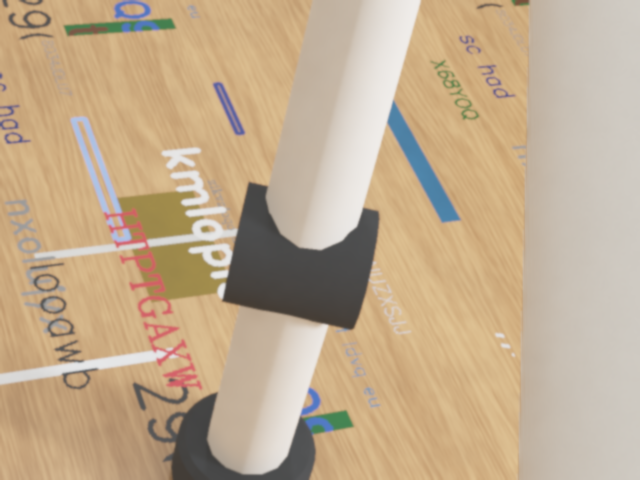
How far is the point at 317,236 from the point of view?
2.279 ft

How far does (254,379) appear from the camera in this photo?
76.3 cm

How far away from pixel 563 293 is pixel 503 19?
1.016 meters

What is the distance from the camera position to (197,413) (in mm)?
841

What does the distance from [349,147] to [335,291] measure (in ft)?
0.242

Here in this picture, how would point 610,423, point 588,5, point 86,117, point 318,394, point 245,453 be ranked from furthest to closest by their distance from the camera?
point 86,117
point 318,394
point 245,453
point 588,5
point 610,423

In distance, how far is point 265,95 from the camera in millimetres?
1101

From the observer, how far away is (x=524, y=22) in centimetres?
123.3

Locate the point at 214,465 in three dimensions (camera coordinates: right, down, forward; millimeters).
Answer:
(-58, 125, 819)

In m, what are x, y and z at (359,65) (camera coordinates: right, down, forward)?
(0.017, -0.076, 0.648)

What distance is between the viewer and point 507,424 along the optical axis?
928 millimetres

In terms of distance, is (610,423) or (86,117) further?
(86,117)

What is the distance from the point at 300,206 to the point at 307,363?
107 millimetres

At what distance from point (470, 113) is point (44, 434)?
17.57 inches

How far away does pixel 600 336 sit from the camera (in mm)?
230

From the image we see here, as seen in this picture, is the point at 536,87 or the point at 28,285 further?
the point at 28,285

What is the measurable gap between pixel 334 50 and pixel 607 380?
17.12 inches

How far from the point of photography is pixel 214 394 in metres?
0.854

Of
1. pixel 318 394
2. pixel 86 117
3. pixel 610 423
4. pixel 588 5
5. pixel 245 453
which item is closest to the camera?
pixel 610 423

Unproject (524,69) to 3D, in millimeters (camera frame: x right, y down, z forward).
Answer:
(164, -137, 1188)

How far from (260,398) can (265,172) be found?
301 millimetres

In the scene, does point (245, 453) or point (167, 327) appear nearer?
point (245, 453)

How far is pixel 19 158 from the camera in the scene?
3.291 feet
